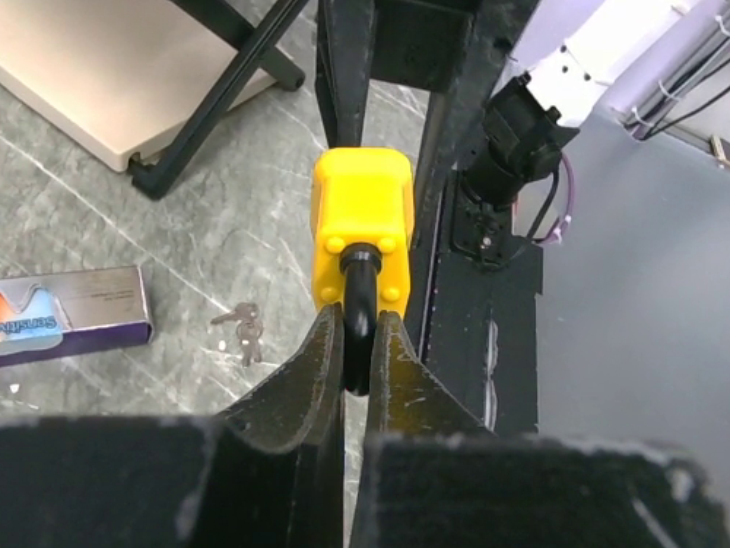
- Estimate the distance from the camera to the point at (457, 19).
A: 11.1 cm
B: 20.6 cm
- B: 20.6 cm
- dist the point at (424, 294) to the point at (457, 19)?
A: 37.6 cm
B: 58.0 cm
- A: 37.6 cm
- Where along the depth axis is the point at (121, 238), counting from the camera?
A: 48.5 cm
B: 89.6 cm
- A: 48.5 cm
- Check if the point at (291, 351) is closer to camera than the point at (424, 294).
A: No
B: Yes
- B: Yes
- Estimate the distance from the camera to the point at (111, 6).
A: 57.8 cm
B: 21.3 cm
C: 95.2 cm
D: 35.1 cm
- A: 57.8 cm
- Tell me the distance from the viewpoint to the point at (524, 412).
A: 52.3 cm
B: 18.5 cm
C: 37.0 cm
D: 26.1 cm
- A: 52.3 cm
